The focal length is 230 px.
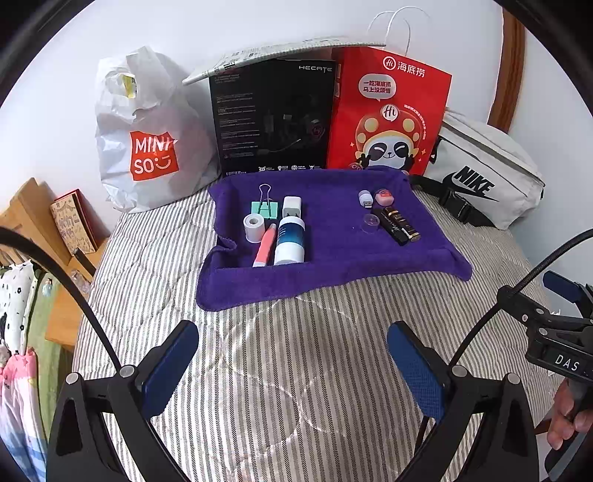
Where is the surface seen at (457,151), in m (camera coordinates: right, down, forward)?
(0.350, -0.226, 0.351)

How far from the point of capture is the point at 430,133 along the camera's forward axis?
1.159 feet

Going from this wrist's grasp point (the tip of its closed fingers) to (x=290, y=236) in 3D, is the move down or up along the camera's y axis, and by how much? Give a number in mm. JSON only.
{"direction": "up", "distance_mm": 60}

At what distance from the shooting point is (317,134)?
37.4 cm

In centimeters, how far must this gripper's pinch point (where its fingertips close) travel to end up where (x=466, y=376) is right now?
9.9

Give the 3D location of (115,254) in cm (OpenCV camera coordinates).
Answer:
(-30.6, -0.4, 30.6)

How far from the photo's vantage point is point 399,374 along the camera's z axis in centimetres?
20.7

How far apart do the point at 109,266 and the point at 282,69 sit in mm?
429

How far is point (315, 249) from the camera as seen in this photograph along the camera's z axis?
31.2 cm

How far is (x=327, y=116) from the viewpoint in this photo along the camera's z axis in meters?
0.35

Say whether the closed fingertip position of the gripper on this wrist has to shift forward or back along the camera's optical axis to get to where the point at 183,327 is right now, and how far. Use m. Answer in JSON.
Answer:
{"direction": "back", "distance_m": 0.035}

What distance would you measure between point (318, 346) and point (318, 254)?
127 mm

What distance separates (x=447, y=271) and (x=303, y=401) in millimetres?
275

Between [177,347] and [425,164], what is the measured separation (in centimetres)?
54.2

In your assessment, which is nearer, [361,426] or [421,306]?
[361,426]

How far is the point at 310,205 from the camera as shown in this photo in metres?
0.37

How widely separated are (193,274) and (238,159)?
23.6 centimetres

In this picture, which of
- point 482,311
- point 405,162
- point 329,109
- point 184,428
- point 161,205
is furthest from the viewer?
point 405,162

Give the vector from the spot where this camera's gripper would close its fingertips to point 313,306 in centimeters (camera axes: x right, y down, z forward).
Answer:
(2.4, 2.3, 13.4)

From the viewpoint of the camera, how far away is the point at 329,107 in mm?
333

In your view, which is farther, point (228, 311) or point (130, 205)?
point (130, 205)

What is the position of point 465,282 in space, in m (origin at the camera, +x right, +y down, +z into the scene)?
(0.274, 0.040, 0.283)

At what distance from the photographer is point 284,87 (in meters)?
0.30

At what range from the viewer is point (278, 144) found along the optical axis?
1.251ft

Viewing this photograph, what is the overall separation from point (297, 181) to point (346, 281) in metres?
0.20

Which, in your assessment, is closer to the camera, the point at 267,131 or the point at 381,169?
the point at 267,131

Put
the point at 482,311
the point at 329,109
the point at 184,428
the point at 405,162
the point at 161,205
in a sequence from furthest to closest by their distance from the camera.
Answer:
the point at 405,162, the point at 161,205, the point at 329,109, the point at 482,311, the point at 184,428
